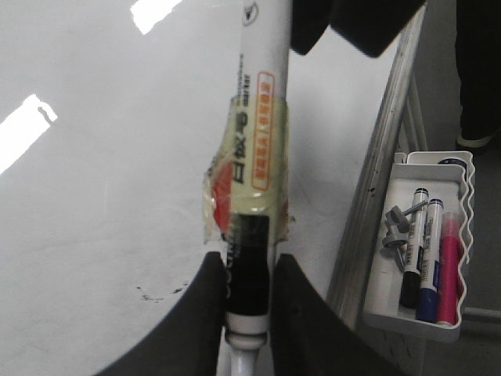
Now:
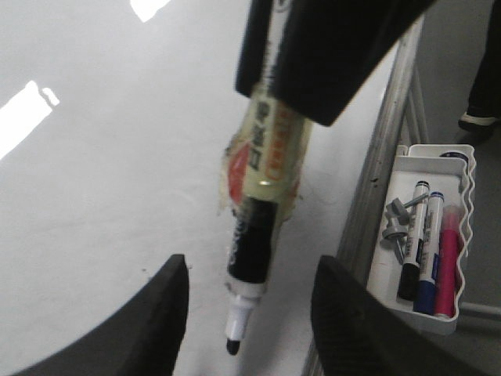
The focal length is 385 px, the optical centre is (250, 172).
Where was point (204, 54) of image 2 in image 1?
[199, 68]
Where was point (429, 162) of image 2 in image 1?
[427, 169]
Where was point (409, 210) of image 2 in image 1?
[408, 217]
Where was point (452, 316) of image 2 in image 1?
[454, 323]
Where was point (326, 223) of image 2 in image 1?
[323, 234]
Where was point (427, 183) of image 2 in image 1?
[425, 190]
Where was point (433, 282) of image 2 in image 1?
[434, 289]
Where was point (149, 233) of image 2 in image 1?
[146, 249]
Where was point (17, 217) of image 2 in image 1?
[13, 235]
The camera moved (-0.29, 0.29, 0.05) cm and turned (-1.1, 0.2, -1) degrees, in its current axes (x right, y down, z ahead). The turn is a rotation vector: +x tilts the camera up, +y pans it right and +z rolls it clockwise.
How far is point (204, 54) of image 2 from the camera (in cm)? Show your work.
Same point in image 1: (199, 68)
Lens distortion: small
Without the rotation = (199, 68) rotated by (1.1, -0.2, 1) degrees = (199, 59)
Disparity in x = 199 - 204 = -5 px, too small to triangulate
Depth by eye ~ 26.6 cm
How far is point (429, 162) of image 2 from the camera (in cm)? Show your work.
Same point in image 1: (427, 169)
Lens distortion: small
Without the rotation = (427, 169) rotated by (1.1, -0.2, 1) degrees = (426, 165)
Disparity in x = 426 - 429 = -3 px, too small to triangulate
Depth by eye ~ 47.6 cm
